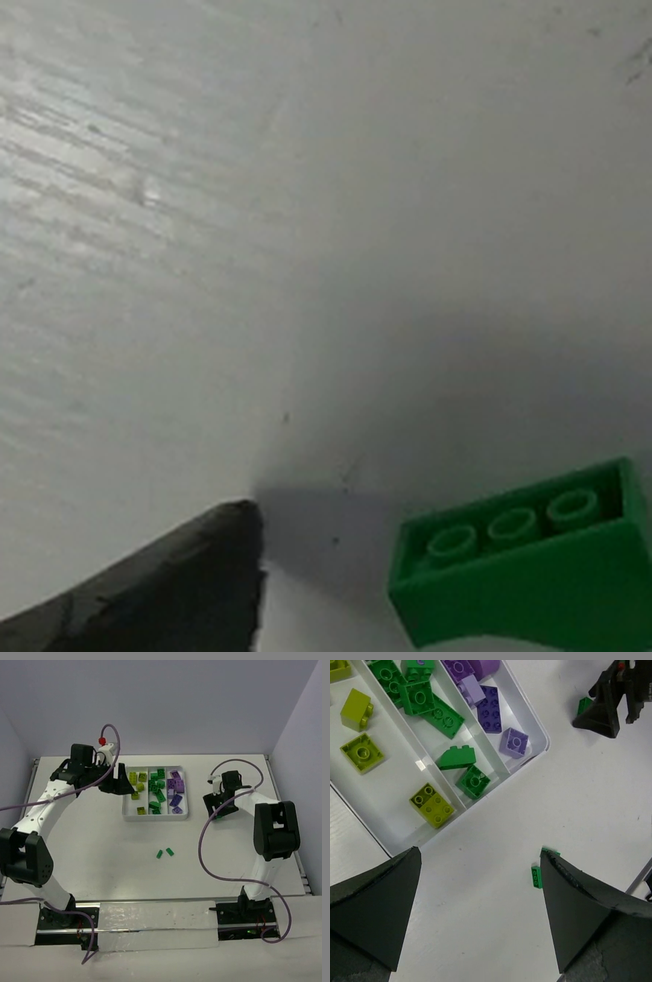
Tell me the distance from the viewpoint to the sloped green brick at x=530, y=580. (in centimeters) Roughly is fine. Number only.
14
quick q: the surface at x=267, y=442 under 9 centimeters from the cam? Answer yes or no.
No
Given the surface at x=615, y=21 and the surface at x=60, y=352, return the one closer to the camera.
surface at x=615, y=21
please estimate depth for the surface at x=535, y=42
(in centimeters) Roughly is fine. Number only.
13
